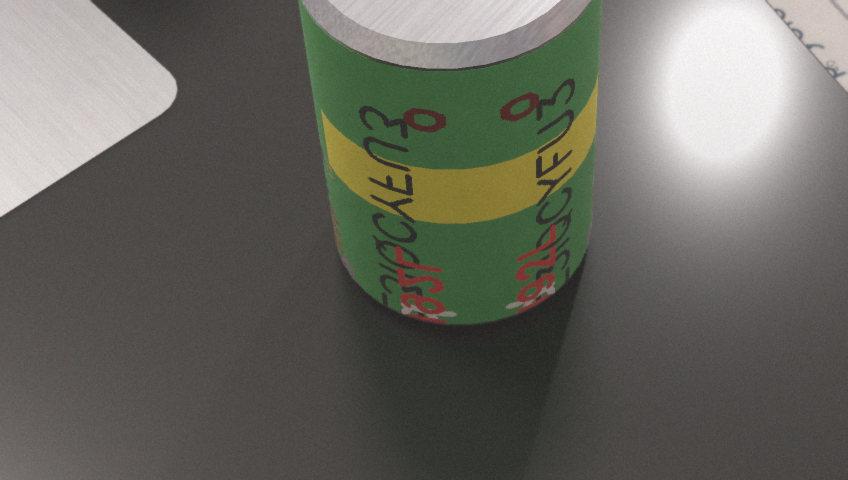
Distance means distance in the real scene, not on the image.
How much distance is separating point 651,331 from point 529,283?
3.7 centimetres

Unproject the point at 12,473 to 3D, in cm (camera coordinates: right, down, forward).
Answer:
(-10.9, 6.2, 43.5)

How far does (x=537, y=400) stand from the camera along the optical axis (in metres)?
0.44

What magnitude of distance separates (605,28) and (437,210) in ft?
0.45

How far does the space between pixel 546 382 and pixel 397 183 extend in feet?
0.25

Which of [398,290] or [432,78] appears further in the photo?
[398,290]

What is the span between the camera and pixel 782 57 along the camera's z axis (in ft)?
1.68

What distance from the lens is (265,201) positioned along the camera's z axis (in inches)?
19.17

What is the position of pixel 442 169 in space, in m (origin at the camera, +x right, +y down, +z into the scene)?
(0.004, -0.017, 0.399)

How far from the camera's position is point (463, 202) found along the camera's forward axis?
16.08 inches

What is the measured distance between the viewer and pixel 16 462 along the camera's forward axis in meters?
0.44

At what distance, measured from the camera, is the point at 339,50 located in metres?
0.38

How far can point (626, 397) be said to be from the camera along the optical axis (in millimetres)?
439

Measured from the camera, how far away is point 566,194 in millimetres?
426

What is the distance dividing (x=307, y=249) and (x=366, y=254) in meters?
0.04

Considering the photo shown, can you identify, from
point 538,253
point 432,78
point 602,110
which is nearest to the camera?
point 432,78

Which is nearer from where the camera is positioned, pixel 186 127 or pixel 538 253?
pixel 538 253

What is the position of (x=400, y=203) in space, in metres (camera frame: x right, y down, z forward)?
(-0.006, -0.009, 0.413)

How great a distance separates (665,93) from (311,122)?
0.358ft

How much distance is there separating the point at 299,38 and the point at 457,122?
0.15 metres

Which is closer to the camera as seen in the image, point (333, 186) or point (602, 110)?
point (333, 186)

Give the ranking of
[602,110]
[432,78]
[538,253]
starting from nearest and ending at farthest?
[432,78]
[538,253]
[602,110]

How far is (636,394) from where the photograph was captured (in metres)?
0.44
